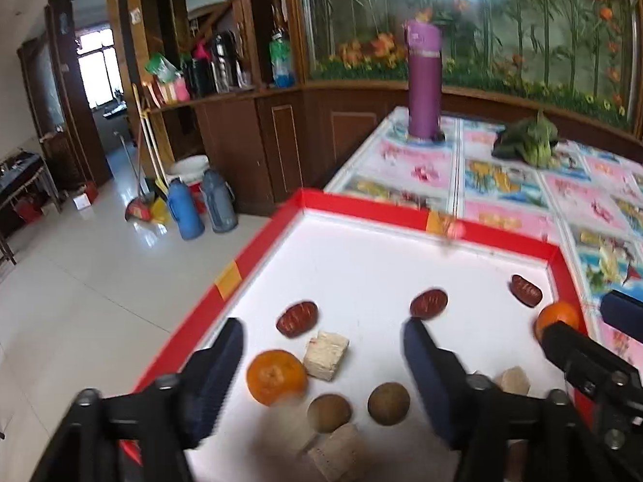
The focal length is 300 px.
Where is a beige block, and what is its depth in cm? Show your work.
Position in the image: (325, 355)
Edges: (305, 347), (341, 362)
Apparent span = √((341 − 305)² + (362 − 347)²) = 39 px
Actual span ≈ 2.2 cm
Depth = focal length × actual span ÷ apparent span = 300 × 2.2 ÷ 39 = 16.9 cm
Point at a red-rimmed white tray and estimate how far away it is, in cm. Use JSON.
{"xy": [364, 212], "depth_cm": 27.9}
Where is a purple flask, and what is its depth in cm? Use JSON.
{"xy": [425, 79], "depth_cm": 44.3}
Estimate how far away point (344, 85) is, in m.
1.23
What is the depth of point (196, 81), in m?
1.31
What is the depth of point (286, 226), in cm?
27.3
